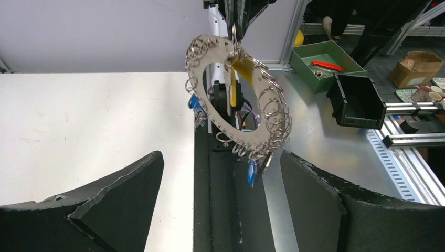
Projected onto the approach axis, the distance from the fingertips to the yellow key at (242, 68) comes to 8 cm.
Measured against the claw, the yellow key at (242, 68) lies right.
